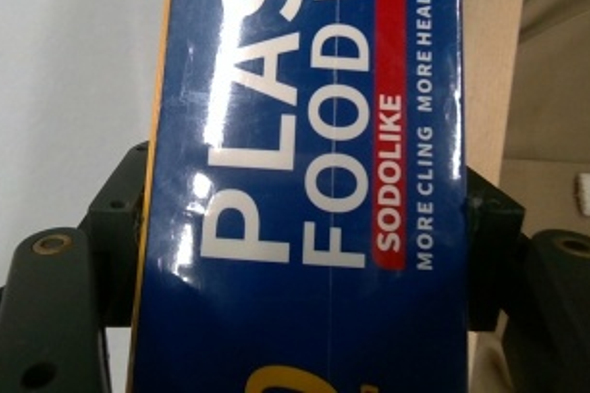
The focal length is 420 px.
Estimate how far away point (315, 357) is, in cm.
6.9
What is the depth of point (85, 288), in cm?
6.1
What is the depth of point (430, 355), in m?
0.069
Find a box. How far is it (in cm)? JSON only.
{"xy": [301, 299], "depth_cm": 7.1}
